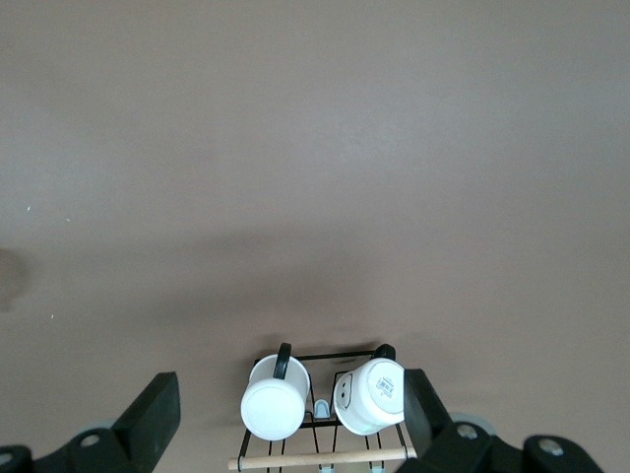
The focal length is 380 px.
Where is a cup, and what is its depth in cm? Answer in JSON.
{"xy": [274, 398], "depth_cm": 47.9}
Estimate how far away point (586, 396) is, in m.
0.656
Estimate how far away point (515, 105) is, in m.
0.585
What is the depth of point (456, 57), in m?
0.574
